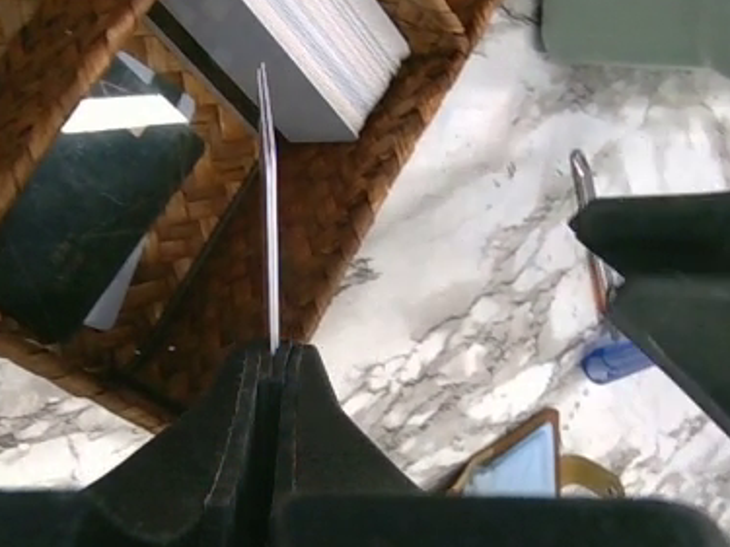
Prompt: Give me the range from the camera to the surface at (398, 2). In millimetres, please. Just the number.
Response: 243

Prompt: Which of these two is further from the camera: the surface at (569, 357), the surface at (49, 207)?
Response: surface at (569, 357)

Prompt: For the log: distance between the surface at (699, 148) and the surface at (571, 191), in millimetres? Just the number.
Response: 157

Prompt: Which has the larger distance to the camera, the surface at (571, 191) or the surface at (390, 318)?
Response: surface at (571, 191)

